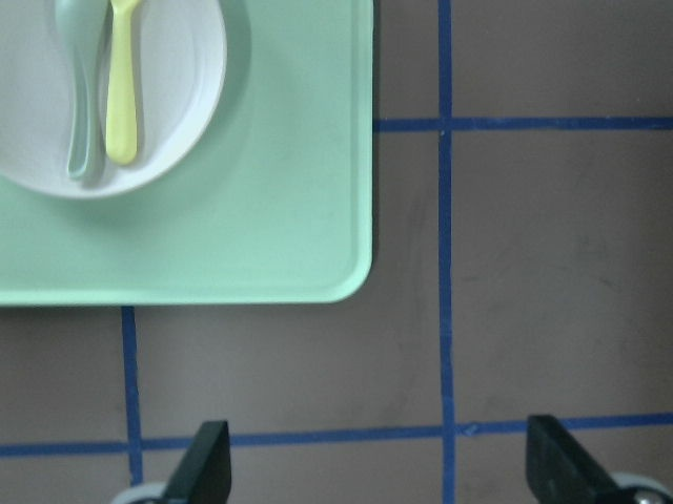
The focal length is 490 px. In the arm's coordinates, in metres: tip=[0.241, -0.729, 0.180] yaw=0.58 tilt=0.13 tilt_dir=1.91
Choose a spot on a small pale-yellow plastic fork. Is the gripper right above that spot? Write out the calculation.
Small pale-yellow plastic fork: at (122, 116)
Where the gripper would land: (348, 334)
Error right in the picture ~ -0.156 m
Error up in the picture ~ 0.162 m
Picture right, in the arm's axes = (cos(yaw), sin(yaw)) = (cos(0.58), sin(0.58)) = (0.836, 0.548)
Picture up, in the arm's axes = (-sin(yaw), cos(yaw)) = (-0.548, 0.836)
Move = error right * picture right + error up * picture up = -0.156 * (0.836, 0.548) + 0.162 * (-0.548, 0.836) = (-0.219, 0.050) m
New position = tip + move = (0.241, -0.729) + (-0.219, 0.050) = (0.022, -0.679) m
Distance to move = sqrt((-0.219)**2 + 0.050**2) = 0.225 m
Lined up (within 0.02 m)? 0.225 >= 0.02, so no
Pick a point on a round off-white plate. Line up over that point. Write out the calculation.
Round off-white plate: at (181, 58)
Where the gripper would land: (348, 334)
Error right in the picture ~ -0.115 m
Error up in the picture ~ 0.203 m
Picture right, in the arm's axes = (cos(yaw), sin(yaw)) = (cos(0.58), sin(0.58)) = (0.836, 0.548)
Picture up, in the arm's axes = (-sin(yaw), cos(yaw)) = (-0.548, 0.836)
Move = error right * picture right + error up * picture up = -0.115 * (0.836, 0.548) + 0.203 * (-0.548, 0.836) = (-0.207, 0.107) m
New position = tip + move = (0.241, -0.729) + (-0.207, 0.107) = (0.034, -0.622) m
Distance to move = sqrt((-0.207)**2 + 0.107**2) = 0.233 m
Lined up before moving (within 0.02 m)? 0.233 >= 0.02, so no
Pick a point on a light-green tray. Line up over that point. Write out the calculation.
Light-green tray: at (260, 219)
Where the gripper would land: (348, 334)
Error right in the picture ~ -0.065 m
Error up in the picture ~ 0.089 m
Picture right, in the arm's axes = (cos(yaw), sin(yaw)) = (cos(0.58), sin(0.58)) = (0.836, 0.548)
Picture up, in the arm's axes = (-sin(yaw), cos(yaw)) = (-0.548, 0.836)
Move = error right * picture right + error up * picture up = -0.065 * (0.836, 0.548) + 0.089 * (-0.548, 0.836) = (-0.103, 0.039) m
New position = tip + move = (0.241, -0.729) + (-0.103, 0.039) = (0.138, -0.690) m
Distance to move = sqrt((-0.103)**2 + 0.039**2) = 0.110 m
Lined up before moving (within 0.02 m)? 0.110 >= 0.02, so no
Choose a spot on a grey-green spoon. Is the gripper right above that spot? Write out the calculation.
Grey-green spoon: at (80, 18)
Where the gripper would land: (348, 334)
Error right in the picture ~ -0.179 m
Error up in the picture ~ 0.227 m
Picture right, in the arm's axes = (cos(yaw), sin(yaw)) = (cos(0.58), sin(0.58)) = (0.836, 0.548)
Picture up, in the arm's axes = (-sin(yaw), cos(yaw)) = (-0.548, 0.836)
Move = error right * picture right + error up * picture up = -0.179 * (0.836, 0.548) + 0.227 * (-0.548, 0.836) = (-0.274, 0.092) m
New position = tip + move = (0.241, -0.729) + (-0.274, 0.092) = (-0.033, -0.637) m
Distance to move = sqrt((-0.274)**2 + 0.092**2) = 0.289 m
Lined up (within 0.02 m)? 0.289 >= 0.02, so no
